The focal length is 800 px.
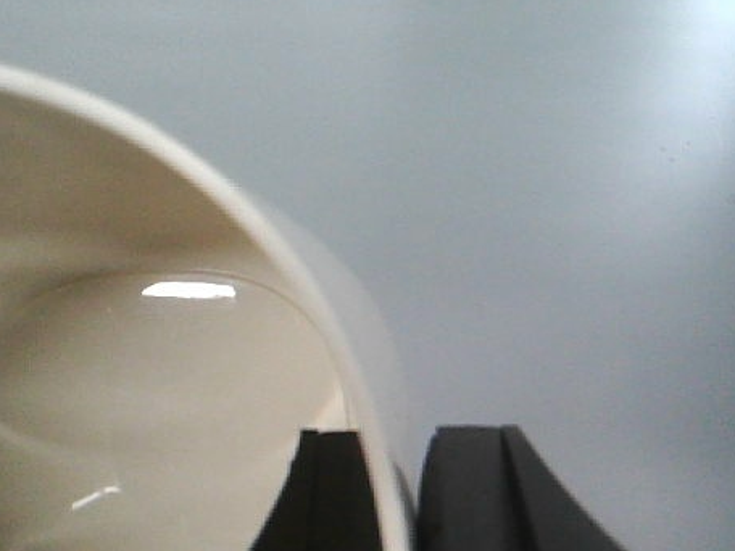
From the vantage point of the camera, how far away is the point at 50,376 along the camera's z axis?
16.8 centimetres

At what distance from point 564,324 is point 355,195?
18.01 inches

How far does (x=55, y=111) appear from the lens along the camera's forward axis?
136 mm

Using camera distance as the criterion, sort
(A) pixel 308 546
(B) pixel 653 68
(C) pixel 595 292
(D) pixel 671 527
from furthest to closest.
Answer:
(B) pixel 653 68
(C) pixel 595 292
(D) pixel 671 527
(A) pixel 308 546

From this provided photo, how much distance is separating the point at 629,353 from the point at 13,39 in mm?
1542

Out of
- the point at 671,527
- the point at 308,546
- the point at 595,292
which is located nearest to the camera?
the point at 308,546

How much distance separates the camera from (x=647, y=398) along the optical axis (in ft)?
3.741

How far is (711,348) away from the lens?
3.862 feet

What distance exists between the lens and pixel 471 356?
121.7cm

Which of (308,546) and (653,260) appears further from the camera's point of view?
(653,260)

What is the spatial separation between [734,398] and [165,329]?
3.683ft

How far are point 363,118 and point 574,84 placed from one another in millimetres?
427

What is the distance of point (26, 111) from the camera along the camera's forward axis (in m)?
0.139

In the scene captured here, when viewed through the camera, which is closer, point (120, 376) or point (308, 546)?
point (308, 546)

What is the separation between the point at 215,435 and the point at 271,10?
5.962 feet

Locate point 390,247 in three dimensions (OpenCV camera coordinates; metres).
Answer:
(0.041, -0.049, 1.371)

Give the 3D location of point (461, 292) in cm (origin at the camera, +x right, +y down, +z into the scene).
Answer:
(15.4, 2.7, 129.6)

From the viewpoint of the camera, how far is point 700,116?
1483mm

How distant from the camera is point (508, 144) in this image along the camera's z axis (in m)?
1.497

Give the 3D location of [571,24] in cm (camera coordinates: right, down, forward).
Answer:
(43.8, -54.0, 170.0)

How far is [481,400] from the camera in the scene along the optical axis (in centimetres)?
117.1

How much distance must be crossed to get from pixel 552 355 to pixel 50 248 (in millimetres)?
1104

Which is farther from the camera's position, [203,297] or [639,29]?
[639,29]
